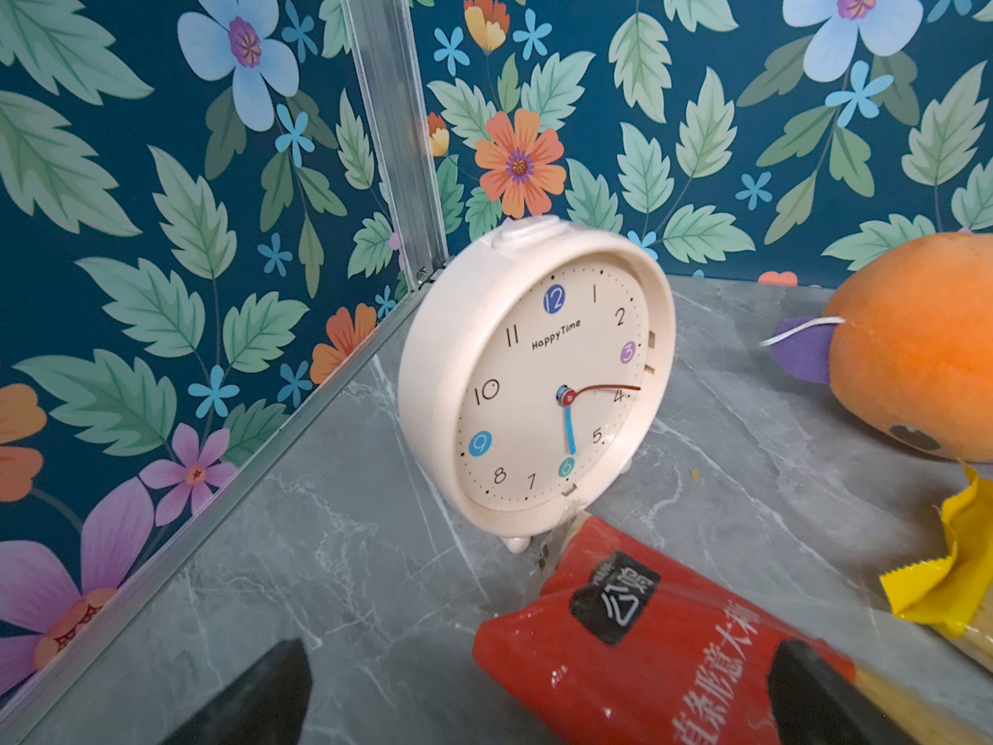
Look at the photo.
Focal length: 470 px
If a rail moved the gripper sideways until it reached the orange plush whale located at (982, 346), would it carry the gripper left or right in the camera image?
right
Would the centre of the photo get closer to the orange plush whale located at (982, 346) if the orange plush whale located at (982, 346) were nudged slightly rightward?
no
If a waterline drawn on the image rose steadily from its bottom edge, which of the red-ended pack located at (638, 655) or the orange plush whale located at (982, 346) would it reach first?
the red-ended pack
